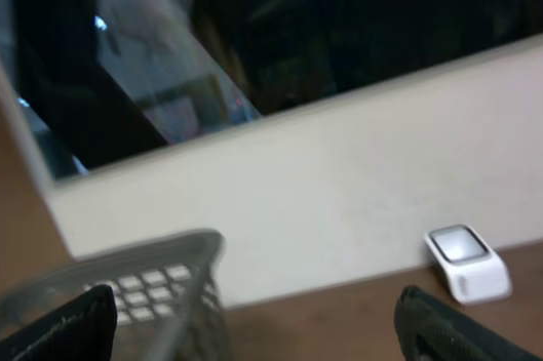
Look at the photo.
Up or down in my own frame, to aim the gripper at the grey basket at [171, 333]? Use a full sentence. In the gripper frame, pointing straight at the grey basket at [171, 333] requires the gripper to move down.
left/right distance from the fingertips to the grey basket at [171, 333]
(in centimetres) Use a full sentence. The left-right offset of the grey basket at [171, 333] with respect to the end effector is 5.8 cm left.
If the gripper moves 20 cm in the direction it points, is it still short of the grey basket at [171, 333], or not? No
